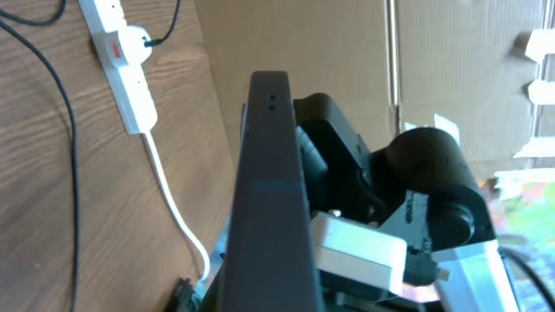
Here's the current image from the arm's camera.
Relative to the camera, the point at (326, 151) sits at a depth of 242 millimeters.
In camera coordinates, the point at (50, 308) has a depth of 366 millimeters.
The range from the camera to the point at (166, 264) is 595 millimeters.
Going straight from the point at (50, 308) to the point at (43, 0) covers 338 millimeters.
